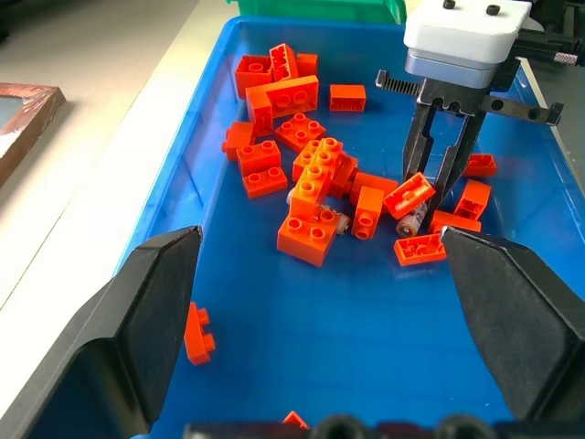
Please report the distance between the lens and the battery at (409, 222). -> about 230 mm
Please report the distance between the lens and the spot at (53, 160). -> about 287 mm
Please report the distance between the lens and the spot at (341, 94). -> about 306 mm
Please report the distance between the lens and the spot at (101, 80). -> about 351 mm
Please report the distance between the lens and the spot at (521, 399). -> about 69 mm
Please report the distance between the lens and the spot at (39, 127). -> about 301 mm
